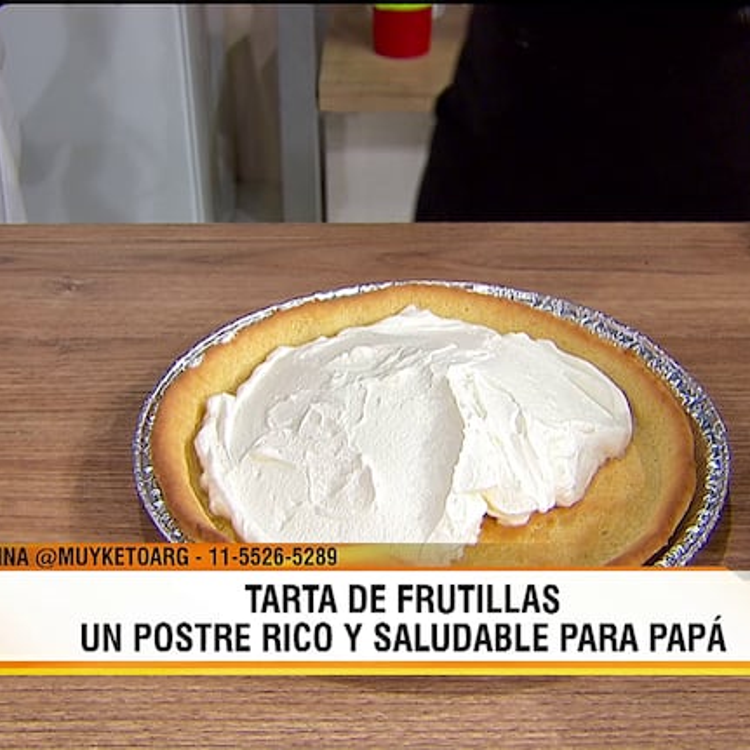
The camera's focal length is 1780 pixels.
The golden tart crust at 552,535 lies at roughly 715 mm from the camera.
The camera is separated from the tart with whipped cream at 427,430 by 729 mm.
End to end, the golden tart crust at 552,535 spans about 225 mm.
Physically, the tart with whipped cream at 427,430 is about 224 mm in length.
